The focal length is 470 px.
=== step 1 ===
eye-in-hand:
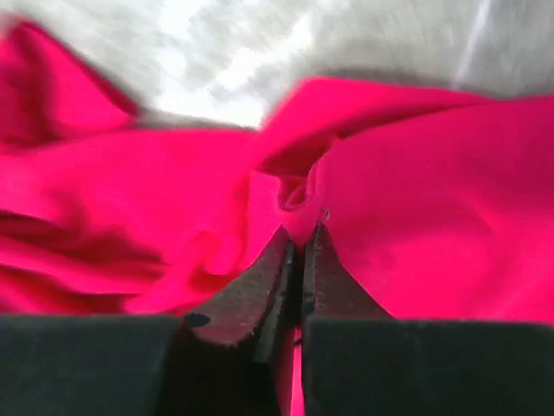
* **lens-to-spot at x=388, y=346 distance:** 0.032 m
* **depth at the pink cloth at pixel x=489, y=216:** 0.164 m
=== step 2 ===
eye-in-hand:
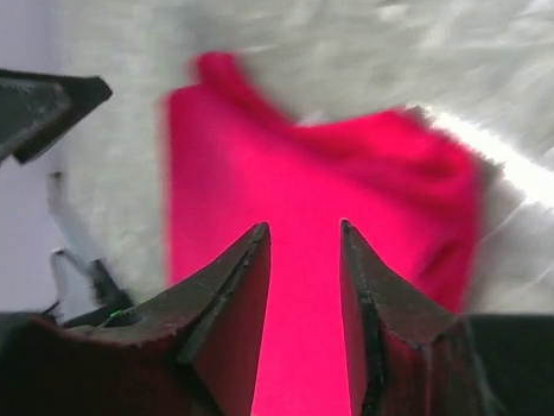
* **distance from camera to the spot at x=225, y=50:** 0.310 m
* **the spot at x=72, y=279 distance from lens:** 0.698 m
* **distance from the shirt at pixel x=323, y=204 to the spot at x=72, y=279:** 0.561 m
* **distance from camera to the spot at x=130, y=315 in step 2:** 0.082 m
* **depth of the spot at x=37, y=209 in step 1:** 0.210 m
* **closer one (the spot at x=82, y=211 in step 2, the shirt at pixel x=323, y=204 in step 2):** the shirt at pixel x=323, y=204 in step 2
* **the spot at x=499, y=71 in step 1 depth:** 0.154 m
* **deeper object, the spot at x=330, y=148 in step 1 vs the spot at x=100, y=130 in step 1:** the spot at x=100, y=130 in step 1
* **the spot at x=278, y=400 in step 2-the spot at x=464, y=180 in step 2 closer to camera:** the spot at x=464, y=180 in step 2
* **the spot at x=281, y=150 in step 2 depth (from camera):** 0.266 m
